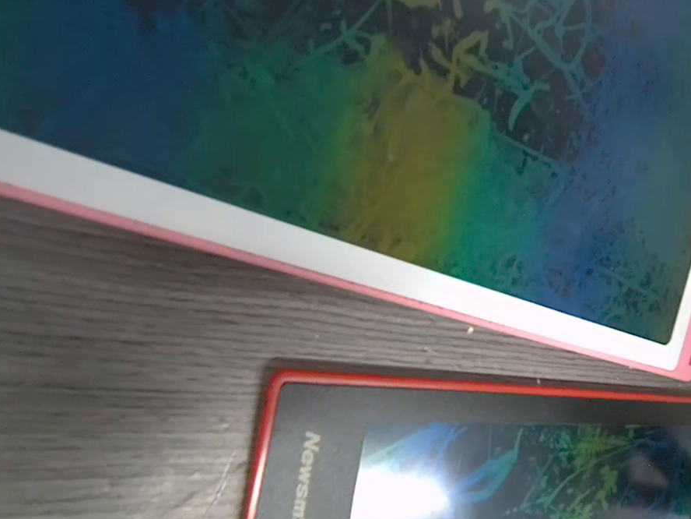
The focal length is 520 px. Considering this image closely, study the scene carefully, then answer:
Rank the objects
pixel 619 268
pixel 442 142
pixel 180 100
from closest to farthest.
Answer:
pixel 180 100, pixel 442 142, pixel 619 268

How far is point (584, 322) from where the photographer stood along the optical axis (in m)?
0.174

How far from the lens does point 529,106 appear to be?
6.23 inches

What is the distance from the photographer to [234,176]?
130mm

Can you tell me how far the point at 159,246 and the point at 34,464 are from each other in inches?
1.99

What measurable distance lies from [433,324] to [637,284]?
0.089 meters

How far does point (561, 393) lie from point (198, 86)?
0.142 meters

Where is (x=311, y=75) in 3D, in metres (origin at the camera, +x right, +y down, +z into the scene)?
(-0.007, -0.041, 0.135)

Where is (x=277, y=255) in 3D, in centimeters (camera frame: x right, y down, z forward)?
(-1.5, 0.0, 13.4)

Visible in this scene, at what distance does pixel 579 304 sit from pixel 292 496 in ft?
0.363

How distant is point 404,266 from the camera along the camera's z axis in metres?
0.147

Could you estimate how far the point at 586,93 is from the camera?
166 millimetres

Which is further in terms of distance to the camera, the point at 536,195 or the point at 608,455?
the point at 608,455

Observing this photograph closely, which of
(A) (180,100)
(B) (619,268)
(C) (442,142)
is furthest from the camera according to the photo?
(B) (619,268)

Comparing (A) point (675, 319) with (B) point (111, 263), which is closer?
(B) point (111, 263)

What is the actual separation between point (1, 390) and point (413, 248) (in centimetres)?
9.8

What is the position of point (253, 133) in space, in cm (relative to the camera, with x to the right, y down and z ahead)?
(-2.0, -2.7, 13.1)

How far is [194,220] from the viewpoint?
12.7cm

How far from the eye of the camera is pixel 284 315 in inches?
5.49

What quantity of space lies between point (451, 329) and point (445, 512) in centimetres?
5.5

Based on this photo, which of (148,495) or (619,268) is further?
(619,268)

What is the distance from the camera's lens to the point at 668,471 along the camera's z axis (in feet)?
0.646

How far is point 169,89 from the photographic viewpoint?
0.125m
